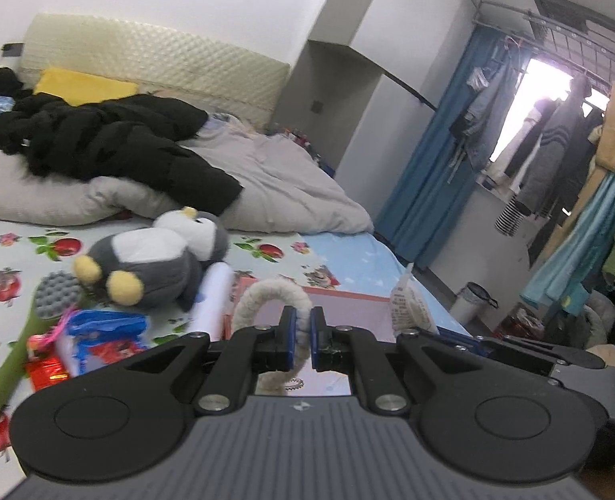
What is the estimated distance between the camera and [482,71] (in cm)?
152.5

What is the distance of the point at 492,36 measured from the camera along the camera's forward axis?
157.5 cm

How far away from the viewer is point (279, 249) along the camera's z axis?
0.80 m

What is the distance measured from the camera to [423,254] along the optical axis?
96.52 inches

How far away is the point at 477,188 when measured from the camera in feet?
6.96

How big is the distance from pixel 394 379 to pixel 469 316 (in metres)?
2.32

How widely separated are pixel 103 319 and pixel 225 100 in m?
1.78

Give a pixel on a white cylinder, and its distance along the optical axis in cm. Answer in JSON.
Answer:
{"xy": [211, 301], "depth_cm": 47.4}

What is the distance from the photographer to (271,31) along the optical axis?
1.64 metres

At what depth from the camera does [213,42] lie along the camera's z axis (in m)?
1.46

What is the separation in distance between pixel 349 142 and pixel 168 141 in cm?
158.9

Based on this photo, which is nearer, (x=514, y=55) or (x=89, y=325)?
(x=89, y=325)

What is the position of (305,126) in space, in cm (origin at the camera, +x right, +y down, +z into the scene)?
(-1.1, -97.3, 221.6)

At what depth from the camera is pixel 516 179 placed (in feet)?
4.36

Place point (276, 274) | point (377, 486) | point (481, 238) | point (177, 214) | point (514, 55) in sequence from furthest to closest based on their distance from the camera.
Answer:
1. point (481, 238)
2. point (514, 55)
3. point (276, 274)
4. point (177, 214)
5. point (377, 486)

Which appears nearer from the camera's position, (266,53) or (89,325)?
(89,325)

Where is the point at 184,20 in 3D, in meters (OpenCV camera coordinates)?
(-0.755, -1.404, 1.314)

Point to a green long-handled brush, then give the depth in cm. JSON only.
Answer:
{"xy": [52, 301], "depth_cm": 31.6}

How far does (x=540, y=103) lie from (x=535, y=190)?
34.40 inches
